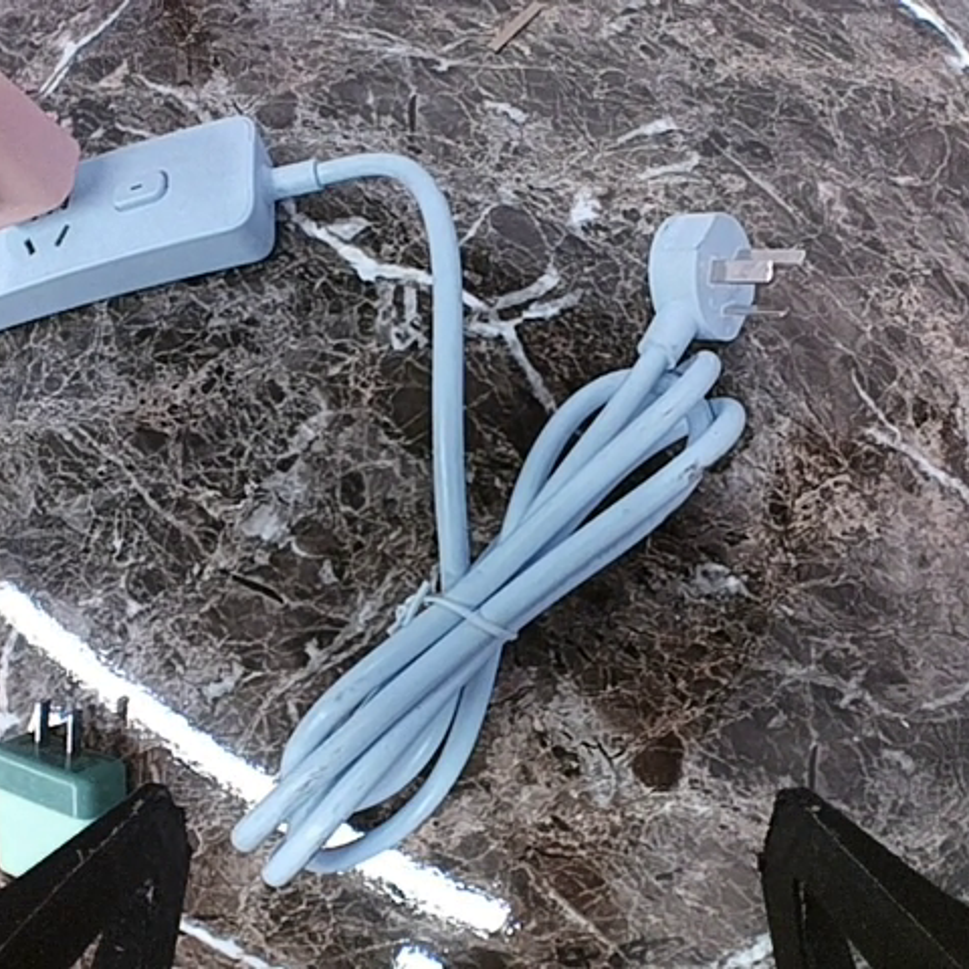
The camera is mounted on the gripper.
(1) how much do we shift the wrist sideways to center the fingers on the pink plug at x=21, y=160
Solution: 5.0 in left.
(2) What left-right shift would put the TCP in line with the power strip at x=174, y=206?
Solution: 3.6 in left.
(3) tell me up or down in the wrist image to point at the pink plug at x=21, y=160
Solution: Up.
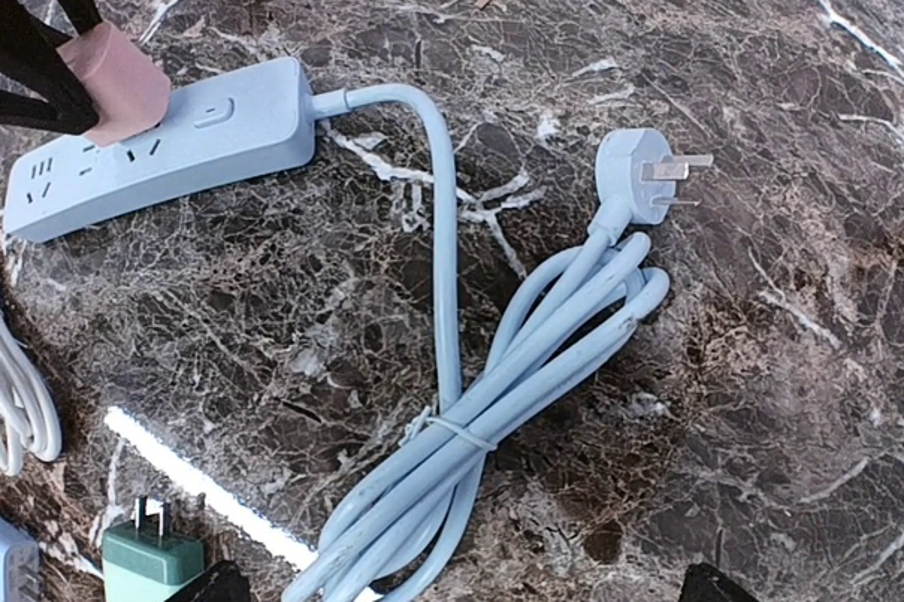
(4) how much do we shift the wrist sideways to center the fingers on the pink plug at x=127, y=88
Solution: 4.9 in left.
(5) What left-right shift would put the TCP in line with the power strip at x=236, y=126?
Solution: 3.6 in left.
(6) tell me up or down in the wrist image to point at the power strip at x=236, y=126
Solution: Up.
